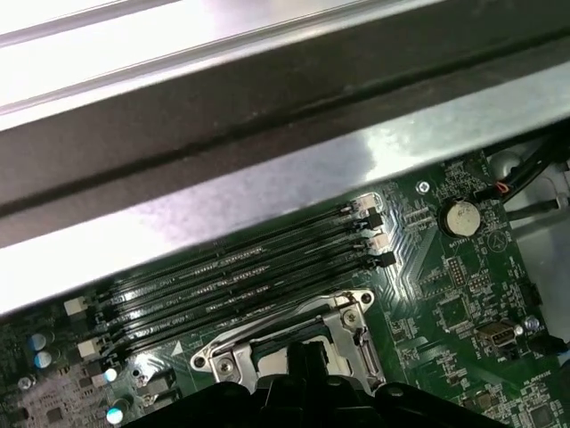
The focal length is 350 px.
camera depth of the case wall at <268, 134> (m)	0.041
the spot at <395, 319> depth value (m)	0.196
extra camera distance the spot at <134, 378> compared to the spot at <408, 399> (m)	0.084
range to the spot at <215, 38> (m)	0.214
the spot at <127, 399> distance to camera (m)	0.180
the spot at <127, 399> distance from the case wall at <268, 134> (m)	0.190
